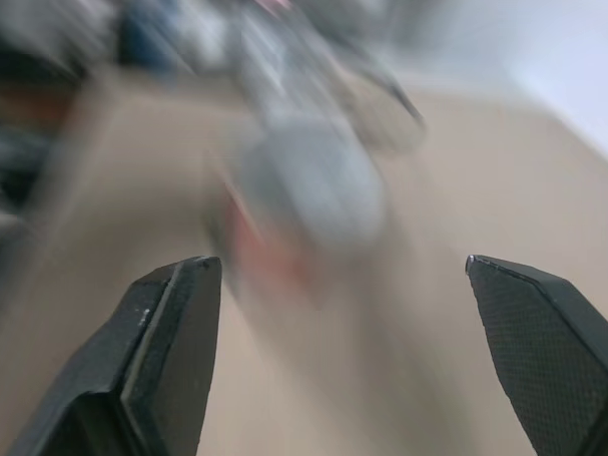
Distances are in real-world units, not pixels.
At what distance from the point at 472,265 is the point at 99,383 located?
87mm

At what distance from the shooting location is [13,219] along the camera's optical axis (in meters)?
0.279

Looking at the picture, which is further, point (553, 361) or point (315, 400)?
point (315, 400)

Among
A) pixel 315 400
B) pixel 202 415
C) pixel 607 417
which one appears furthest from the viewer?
pixel 315 400

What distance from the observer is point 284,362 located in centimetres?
24.0

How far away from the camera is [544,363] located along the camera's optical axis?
70mm

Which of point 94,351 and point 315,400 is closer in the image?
point 94,351

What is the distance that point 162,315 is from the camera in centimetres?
6.6

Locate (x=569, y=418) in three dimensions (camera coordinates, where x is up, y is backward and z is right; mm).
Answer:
(-32, -64, 44)

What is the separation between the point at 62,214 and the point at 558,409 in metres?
0.320

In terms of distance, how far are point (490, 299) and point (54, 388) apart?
3.44 inches

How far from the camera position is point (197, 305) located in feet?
0.257

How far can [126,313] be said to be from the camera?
6.5 cm

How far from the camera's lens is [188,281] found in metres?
0.076

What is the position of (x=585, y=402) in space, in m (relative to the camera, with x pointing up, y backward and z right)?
(-0.027, -0.060, 0.044)

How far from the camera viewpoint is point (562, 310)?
6.7 cm

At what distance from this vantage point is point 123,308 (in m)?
0.067

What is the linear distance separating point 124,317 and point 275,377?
0.598ft

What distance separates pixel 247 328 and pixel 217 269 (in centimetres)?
16.5

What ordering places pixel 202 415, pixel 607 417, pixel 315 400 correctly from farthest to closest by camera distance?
pixel 315 400 → pixel 202 415 → pixel 607 417

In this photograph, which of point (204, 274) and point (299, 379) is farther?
point (299, 379)

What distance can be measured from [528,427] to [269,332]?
192 millimetres

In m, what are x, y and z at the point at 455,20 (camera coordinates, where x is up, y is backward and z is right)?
(0.491, -0.920, 0.358)
